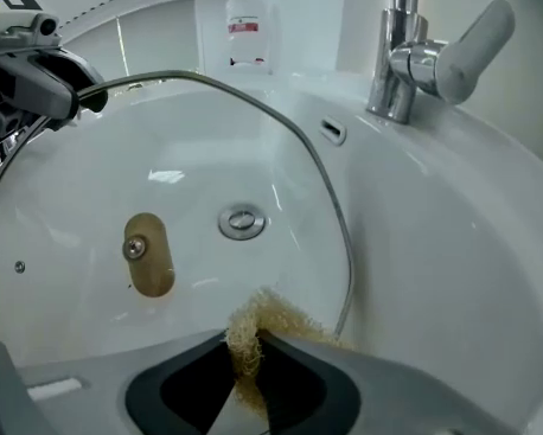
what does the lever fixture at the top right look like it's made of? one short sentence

It looks like shiny chrome-plated metal.

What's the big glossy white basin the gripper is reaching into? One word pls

Sink

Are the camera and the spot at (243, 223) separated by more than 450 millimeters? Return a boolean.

false

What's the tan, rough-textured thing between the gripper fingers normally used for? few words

Scrubbing and cleaning surfaces

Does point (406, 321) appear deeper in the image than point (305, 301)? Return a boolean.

false

